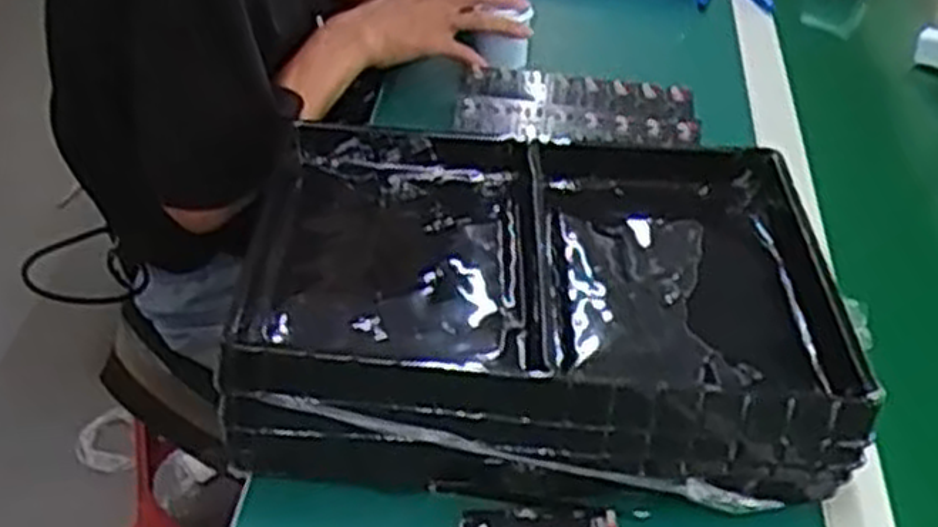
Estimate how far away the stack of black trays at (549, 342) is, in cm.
72.7
